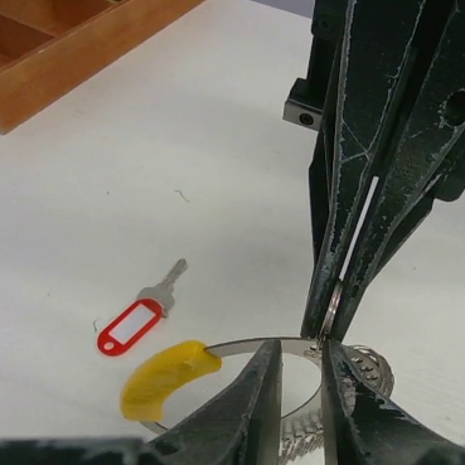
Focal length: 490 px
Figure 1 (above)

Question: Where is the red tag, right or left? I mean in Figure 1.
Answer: left

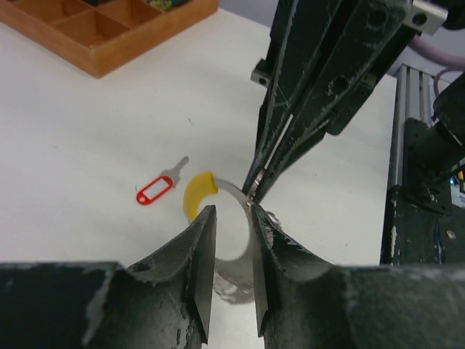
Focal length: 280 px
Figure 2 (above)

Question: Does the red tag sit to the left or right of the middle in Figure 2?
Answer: left

